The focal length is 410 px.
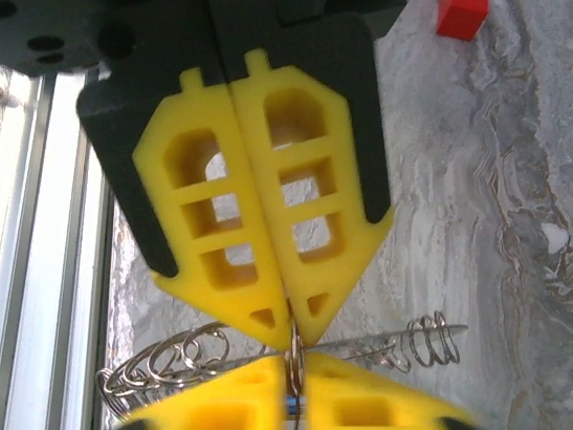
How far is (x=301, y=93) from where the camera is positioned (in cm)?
7.4

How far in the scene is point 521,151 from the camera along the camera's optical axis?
296mm

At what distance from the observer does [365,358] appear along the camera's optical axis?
237 millimetres

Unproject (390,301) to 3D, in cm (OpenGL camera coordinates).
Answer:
(6.4, -5.3, -25.1)

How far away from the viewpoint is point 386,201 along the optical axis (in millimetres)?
83

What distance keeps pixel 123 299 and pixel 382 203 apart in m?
0.20

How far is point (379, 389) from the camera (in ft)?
0.24

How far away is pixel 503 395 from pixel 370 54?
0.24 meters

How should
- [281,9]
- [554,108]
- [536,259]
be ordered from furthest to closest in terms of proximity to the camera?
[554,108]
[536,259]
[281,9]

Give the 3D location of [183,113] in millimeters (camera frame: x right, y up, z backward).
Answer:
(-18, 18, -72)

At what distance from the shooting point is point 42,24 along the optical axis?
73mm

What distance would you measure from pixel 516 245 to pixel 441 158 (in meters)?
0.08

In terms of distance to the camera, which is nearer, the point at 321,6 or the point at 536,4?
the point at 321,6

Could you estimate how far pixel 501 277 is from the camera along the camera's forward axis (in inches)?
10.26

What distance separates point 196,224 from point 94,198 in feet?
0.70

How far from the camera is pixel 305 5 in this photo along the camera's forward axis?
0.222 feet

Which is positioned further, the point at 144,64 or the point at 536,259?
the point at 536,259

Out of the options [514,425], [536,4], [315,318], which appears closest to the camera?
[315,318]

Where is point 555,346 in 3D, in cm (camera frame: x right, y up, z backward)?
(16.5, -8.1, -24.6)

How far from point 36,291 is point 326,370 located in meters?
0.23

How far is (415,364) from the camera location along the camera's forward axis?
23.8 centimetres

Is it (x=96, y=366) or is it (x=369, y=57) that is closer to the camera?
(x=369, y=57)

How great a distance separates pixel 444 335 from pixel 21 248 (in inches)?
10.38
